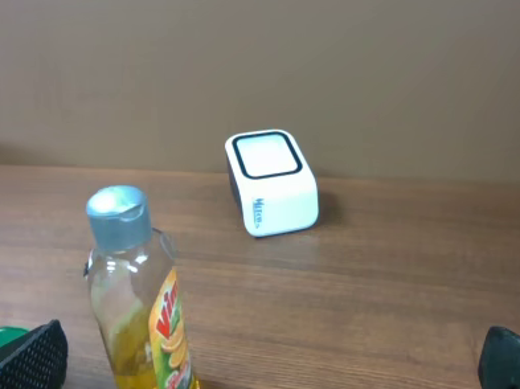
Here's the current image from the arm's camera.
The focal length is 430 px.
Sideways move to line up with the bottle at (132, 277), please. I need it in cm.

7.5 cm to the left or so.

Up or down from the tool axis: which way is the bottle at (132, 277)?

To aim directly at the bottle at (132, 277), the end effector must shift, in its own frame, down.

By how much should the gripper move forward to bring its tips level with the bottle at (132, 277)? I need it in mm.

I'd say 114 mm.

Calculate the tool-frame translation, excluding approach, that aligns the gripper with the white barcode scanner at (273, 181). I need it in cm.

The gripper should go 0.3 cm to the left and 12.1 cm down.

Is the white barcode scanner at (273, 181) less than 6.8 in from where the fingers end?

no

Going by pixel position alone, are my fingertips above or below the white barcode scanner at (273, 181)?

In the picture, the fingertips are below the white barcode scanner at (273, 181).

